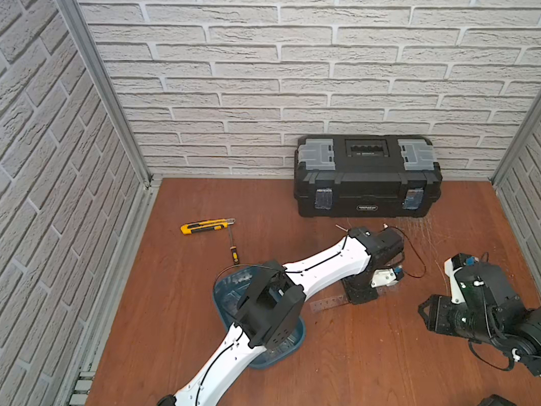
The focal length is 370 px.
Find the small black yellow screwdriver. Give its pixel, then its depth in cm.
(235, 256), 102.2 cm
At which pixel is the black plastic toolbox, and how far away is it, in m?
(362, 175), 0.995 m
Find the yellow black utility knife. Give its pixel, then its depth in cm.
(209, 224), 111.1 cm
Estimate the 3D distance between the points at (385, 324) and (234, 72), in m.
0.761
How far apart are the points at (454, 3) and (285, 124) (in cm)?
52.6
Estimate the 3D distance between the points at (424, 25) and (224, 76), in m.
0.519
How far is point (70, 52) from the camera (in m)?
0.876
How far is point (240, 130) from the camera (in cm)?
112.6
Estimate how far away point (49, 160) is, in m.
0.793
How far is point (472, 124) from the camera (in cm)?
110.8
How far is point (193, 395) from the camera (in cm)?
64.4
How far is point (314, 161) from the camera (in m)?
1.032
